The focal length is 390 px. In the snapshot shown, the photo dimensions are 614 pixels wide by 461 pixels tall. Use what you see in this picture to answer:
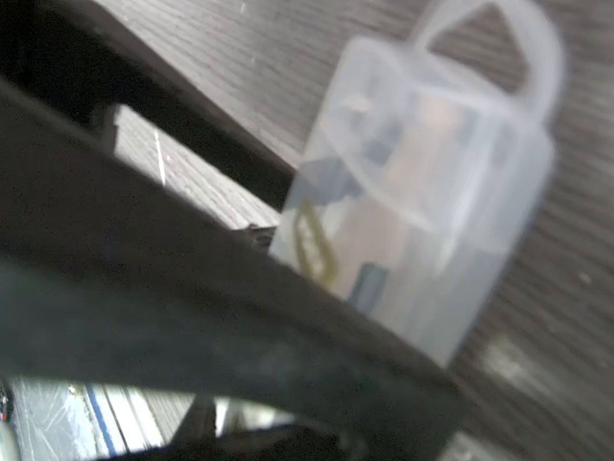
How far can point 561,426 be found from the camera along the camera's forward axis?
2.98 inches

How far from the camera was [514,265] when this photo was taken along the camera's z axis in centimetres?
7.6

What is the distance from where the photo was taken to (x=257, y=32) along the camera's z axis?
0.114m

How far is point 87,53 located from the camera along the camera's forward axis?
6.8 cm

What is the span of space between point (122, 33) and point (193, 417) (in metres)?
0.076

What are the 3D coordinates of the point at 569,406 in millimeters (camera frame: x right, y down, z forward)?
(45, 28, 74)

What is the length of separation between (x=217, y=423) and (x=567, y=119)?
88 mm

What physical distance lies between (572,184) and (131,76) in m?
0.080

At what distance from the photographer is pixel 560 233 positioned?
0.070m

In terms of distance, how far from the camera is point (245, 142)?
79 mm

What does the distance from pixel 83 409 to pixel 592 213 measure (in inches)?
13.06

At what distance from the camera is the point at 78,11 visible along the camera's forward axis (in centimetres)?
6.6

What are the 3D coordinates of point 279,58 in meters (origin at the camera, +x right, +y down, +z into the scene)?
(-0.008, -0.048, 0.110)

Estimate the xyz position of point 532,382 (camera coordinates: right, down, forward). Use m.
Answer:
(0.041, 0.026, 0.078)

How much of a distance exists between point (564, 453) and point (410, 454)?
29mm

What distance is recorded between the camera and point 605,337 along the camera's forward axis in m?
0.069

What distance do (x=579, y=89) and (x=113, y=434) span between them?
0.929 feet

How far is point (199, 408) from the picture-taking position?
0.089 m
